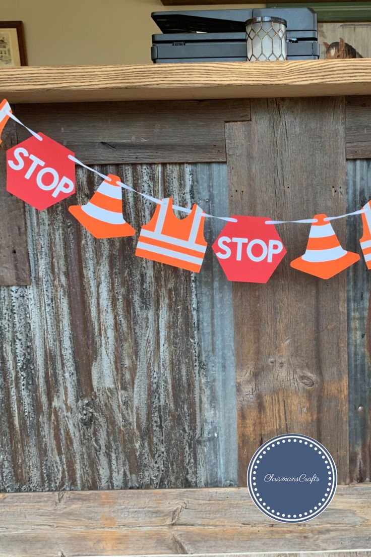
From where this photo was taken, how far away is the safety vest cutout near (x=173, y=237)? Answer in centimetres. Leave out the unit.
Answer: 142.0
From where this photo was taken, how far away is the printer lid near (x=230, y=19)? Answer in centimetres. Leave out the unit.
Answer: 139.7
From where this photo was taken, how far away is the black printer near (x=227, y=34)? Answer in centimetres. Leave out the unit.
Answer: 137.9
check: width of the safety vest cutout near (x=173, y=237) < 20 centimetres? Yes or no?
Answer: Yes
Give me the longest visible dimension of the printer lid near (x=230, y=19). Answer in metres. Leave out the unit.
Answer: 0.373
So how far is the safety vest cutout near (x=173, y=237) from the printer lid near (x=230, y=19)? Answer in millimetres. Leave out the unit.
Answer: 521
